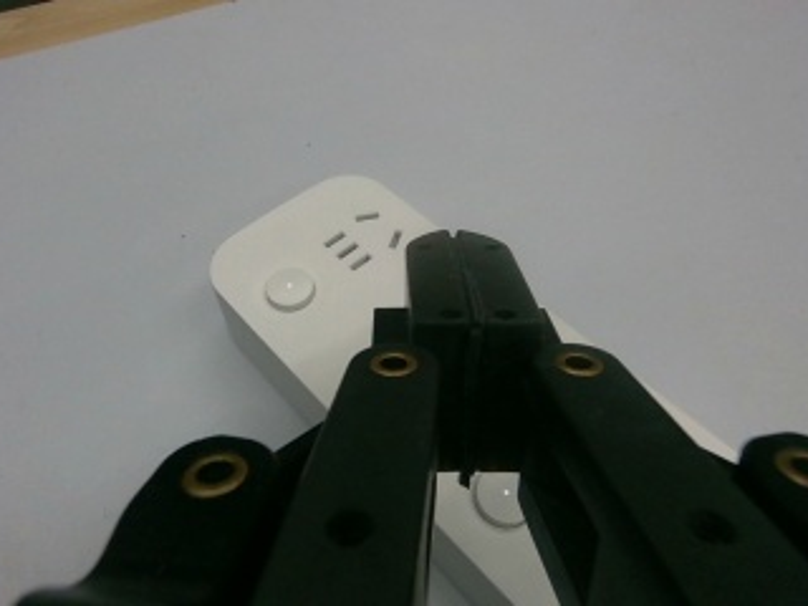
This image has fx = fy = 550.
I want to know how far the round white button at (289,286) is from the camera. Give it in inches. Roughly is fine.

6

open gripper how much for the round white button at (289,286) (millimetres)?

14

